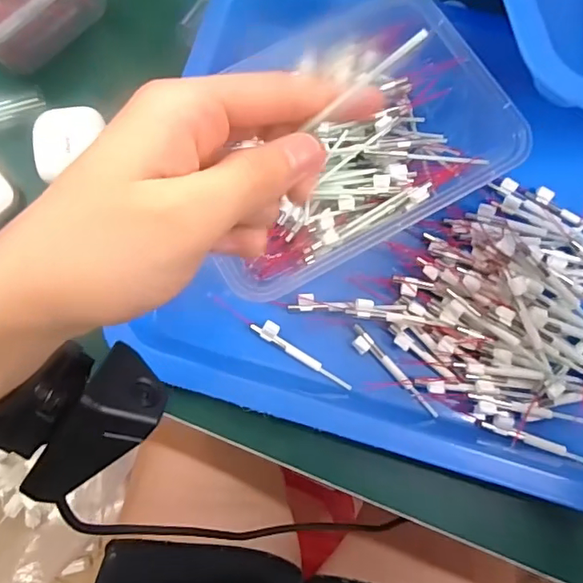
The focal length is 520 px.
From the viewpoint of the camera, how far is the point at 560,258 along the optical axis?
316mm

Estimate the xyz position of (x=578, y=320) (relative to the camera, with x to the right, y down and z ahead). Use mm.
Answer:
(154, 14, 310)

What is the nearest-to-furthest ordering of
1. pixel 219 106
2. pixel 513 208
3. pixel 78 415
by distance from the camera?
pixel 219 106 → pixel 78 415 → pixel 513 208

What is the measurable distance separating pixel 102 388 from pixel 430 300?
0.654 ft

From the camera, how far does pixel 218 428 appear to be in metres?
0.286

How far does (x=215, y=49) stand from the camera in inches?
11.78

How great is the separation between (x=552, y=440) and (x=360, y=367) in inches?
4.21

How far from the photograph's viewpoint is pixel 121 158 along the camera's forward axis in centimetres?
13.4

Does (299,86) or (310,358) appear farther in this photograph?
(310,358)

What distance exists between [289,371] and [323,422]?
3.4 centimetres

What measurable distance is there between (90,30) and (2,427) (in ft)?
0.902

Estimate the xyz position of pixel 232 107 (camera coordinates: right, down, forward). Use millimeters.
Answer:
(-19, -57, 155)

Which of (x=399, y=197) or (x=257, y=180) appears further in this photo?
(x=399, y=197)

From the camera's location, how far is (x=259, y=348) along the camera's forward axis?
29.4 cm

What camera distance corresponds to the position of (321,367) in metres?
0.299

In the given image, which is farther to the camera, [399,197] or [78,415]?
[399,197]

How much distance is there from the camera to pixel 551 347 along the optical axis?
0.300m

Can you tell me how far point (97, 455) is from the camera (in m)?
0.192

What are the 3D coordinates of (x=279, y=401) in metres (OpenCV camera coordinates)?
(-0.008, 0.055, 0.275)

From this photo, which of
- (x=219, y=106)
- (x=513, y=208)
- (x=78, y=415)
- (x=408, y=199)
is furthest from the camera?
(x=513, y=208)

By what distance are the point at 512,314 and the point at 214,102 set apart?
8.42 inches

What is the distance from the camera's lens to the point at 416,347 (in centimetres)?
30.8

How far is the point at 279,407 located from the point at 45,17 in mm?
278
